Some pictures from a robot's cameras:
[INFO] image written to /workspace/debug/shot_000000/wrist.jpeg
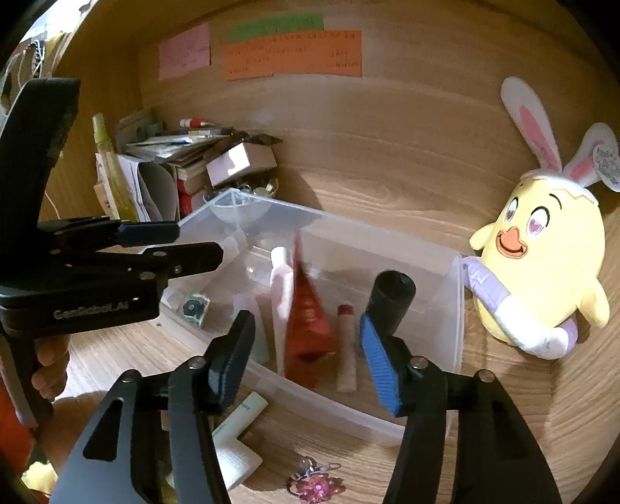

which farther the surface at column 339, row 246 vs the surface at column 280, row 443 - the surface at column 339, row 246
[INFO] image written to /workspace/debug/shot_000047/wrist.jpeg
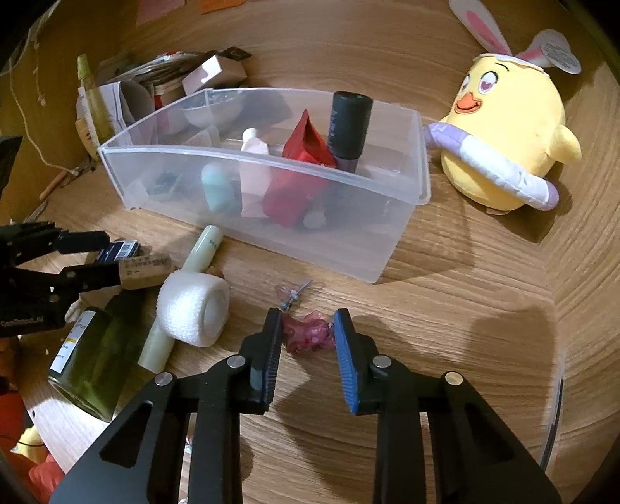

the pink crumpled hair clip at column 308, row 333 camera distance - 0.124 meters
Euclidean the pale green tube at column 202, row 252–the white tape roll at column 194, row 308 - 0.057 meters
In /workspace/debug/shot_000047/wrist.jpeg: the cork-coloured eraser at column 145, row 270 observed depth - 0.131 meters
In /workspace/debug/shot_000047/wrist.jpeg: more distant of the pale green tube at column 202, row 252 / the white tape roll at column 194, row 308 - the pale green tube
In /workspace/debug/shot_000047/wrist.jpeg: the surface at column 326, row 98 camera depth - 0.202 meters
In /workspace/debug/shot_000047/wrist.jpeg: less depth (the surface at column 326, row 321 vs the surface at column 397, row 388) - the surface at column 397, row 388
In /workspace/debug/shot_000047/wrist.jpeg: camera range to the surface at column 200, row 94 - 0.225 meters
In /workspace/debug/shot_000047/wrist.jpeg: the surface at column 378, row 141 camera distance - 0.219 meters
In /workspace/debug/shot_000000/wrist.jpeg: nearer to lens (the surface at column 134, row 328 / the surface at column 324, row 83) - the surface at column 134, row 328
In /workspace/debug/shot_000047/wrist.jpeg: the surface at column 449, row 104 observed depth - 0.235 meters
